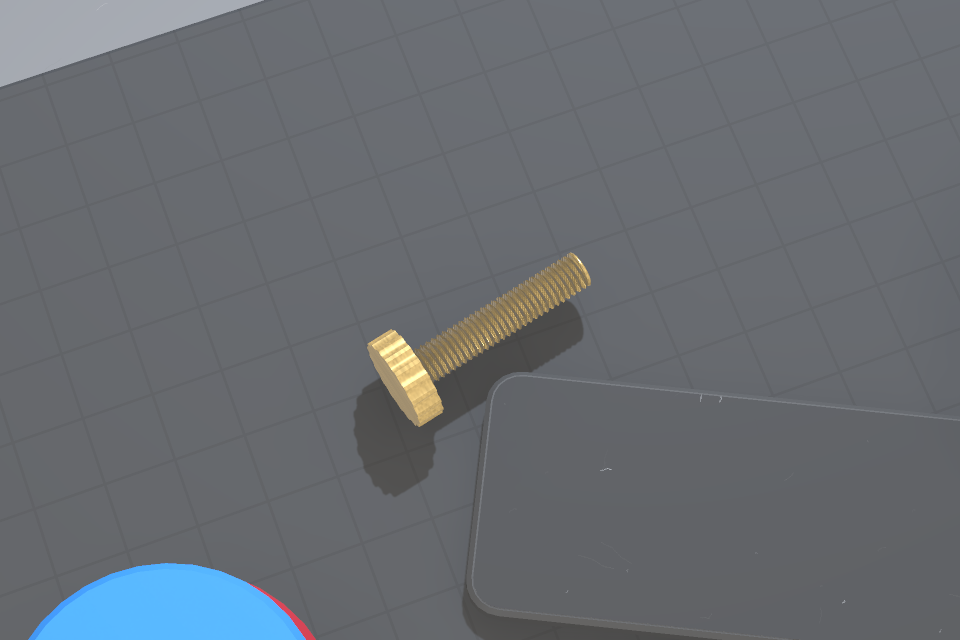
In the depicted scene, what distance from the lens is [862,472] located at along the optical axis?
722mm

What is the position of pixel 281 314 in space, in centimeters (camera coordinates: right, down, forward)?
(-6.0, -0.2, 74.7)

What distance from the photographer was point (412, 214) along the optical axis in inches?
29.85

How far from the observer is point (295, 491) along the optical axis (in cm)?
72.8

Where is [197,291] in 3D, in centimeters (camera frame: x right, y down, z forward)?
(-8.6, -0.9, 74.9)

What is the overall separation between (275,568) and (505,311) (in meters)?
0.101

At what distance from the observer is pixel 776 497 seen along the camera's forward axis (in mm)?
719

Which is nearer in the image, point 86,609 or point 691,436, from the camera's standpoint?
point 86,609

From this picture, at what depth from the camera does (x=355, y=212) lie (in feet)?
2.488

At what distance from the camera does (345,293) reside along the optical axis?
2.458 feet

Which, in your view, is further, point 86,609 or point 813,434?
point 813,434

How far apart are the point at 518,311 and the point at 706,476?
0.073 m

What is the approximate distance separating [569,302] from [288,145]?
0.331 ft

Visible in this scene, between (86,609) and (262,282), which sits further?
(262,282)

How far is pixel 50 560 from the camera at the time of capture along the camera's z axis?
2.363ft

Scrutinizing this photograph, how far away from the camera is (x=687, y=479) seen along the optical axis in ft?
2.365

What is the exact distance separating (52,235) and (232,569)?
12.0 cm
